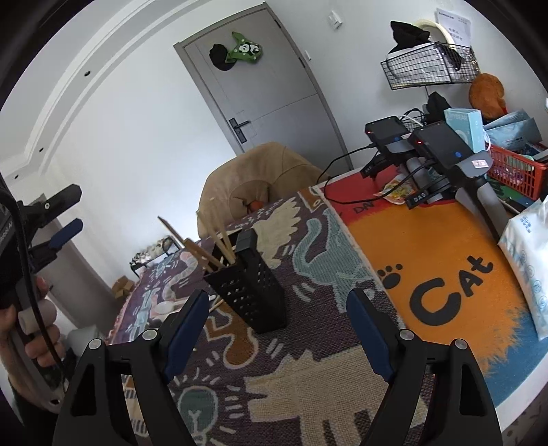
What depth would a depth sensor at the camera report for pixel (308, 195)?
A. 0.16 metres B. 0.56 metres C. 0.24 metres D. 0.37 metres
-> B
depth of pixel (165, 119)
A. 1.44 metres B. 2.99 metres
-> A
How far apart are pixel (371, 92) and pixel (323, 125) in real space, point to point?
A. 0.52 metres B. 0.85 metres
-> B
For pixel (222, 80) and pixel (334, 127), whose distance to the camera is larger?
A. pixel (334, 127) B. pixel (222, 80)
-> A
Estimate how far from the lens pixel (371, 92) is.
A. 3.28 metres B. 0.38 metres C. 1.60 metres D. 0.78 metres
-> D
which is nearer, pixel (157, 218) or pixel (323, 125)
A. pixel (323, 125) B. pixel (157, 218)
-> A
